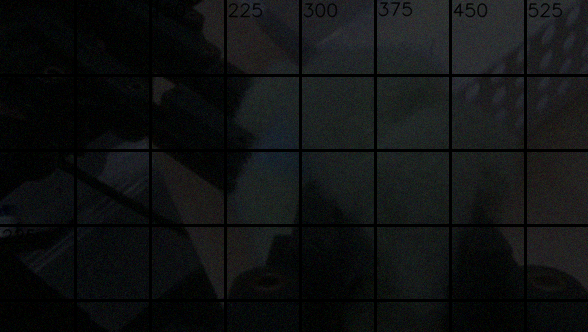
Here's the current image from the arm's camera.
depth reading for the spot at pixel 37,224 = 1528 mm
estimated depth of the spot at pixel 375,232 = 83 mm
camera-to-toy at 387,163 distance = 78 mm
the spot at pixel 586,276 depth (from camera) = 184 mm
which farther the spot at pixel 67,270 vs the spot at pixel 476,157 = The spot at pixel 67,270
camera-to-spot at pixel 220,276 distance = 275 mm
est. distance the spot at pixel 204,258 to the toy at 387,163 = 232 mm
